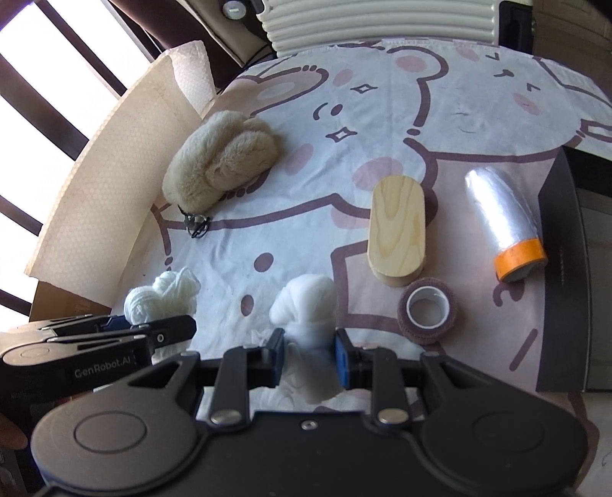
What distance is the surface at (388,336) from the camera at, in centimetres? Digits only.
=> 20.6
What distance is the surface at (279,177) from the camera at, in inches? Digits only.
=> 12.1
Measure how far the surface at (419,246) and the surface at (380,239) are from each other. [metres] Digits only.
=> 0.030
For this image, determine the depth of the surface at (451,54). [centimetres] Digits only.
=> 31.0
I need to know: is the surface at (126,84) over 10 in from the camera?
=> Yes
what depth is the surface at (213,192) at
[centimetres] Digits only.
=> 30.6
